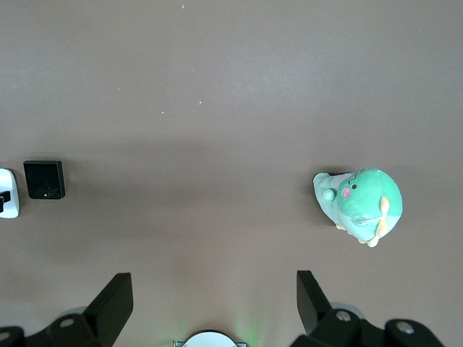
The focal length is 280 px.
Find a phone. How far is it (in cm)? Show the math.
Pixel: (44, 179)
Opposite edges: (44, 160), (44, 199)
Size in the image = 199 - 160 = 39 px
Real size: about 8.4 cm
Distance from the camera = focal length * real size / size in the image = 280 * 8.4 / 39 = 60.3 cm
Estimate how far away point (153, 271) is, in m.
0.662
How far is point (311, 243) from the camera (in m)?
0.650
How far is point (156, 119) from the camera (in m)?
0.580
